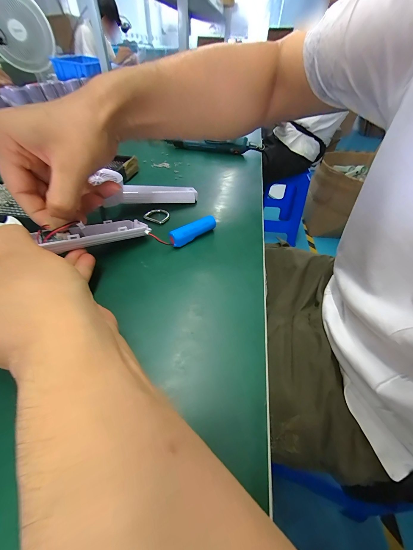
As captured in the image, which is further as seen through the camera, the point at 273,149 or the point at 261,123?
the point at 273,149

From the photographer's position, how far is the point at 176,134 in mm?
271

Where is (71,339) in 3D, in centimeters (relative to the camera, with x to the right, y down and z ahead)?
(-6.4, 3.0, 10.2)

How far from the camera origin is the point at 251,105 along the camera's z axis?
29.1 centimetres

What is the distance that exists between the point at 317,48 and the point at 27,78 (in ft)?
6.664

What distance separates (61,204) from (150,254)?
0.327 feet

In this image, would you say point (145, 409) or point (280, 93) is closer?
point (145, 409)

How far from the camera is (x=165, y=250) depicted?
10.34 inches

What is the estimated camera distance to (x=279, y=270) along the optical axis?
1.458 ft

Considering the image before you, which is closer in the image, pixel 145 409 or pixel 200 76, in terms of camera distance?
pixel 145 409

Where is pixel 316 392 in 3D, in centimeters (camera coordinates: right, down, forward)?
(14.5, 15.5, 28.6)

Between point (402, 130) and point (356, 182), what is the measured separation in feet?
4.845

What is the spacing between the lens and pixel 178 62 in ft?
0.747

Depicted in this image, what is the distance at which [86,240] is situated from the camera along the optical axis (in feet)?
0.707

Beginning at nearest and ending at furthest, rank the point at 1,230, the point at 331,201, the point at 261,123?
1. the point at 1,230
2. the point at 261,123
3. the point at 331,201

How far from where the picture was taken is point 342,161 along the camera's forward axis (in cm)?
176.2

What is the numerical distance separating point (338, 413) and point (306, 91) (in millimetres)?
407

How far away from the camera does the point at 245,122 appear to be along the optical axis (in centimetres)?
30.7

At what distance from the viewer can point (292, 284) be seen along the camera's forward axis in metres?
0.419

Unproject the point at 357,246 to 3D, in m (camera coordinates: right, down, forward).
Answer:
(0.195, -0.036, 0.280)

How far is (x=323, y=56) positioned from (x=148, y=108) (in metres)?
0.192

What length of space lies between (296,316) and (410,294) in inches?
6.43

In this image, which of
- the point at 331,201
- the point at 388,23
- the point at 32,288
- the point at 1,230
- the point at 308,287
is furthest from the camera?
the point at 331,201
